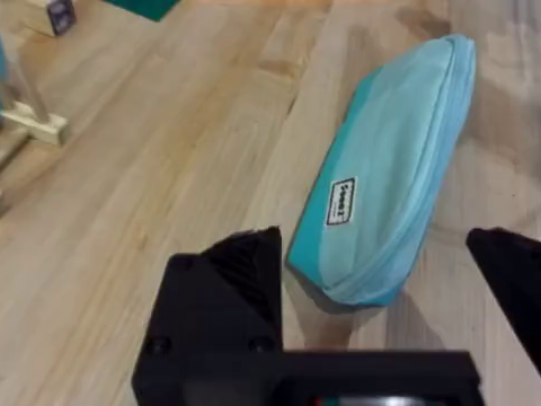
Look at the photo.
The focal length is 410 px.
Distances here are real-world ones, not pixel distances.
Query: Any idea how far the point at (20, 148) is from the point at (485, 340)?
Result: about 347 millimetres
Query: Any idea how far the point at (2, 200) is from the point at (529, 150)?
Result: about 434 millimetres
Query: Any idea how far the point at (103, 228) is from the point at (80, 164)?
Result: about 56 millimetres
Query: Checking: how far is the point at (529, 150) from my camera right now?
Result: about 381 millimetres
